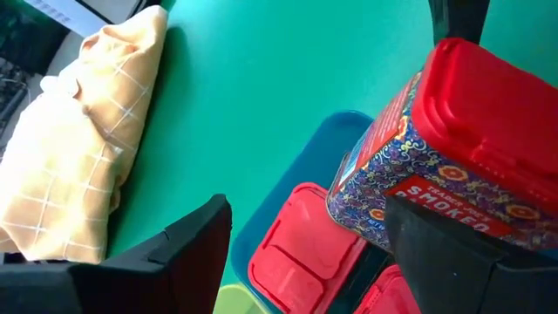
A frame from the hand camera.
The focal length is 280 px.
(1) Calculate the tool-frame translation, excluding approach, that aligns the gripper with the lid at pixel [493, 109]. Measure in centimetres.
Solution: That's 4.9 cm to the right and 4.2 cm up.
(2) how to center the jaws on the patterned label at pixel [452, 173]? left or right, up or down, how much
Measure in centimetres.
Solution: Translate 3.9 cm to the right and 2.4 cm up.
